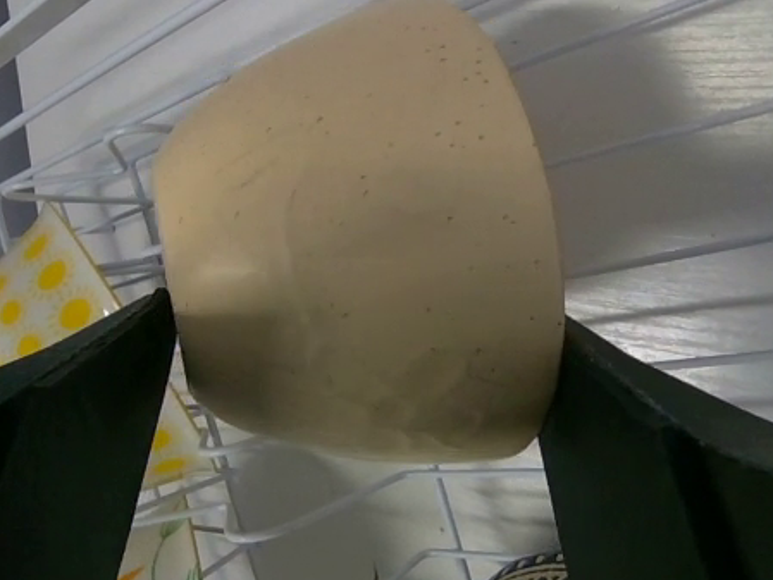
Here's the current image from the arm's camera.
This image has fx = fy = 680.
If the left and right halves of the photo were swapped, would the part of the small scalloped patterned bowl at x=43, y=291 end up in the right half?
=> yes
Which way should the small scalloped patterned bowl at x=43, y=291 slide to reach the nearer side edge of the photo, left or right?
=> left
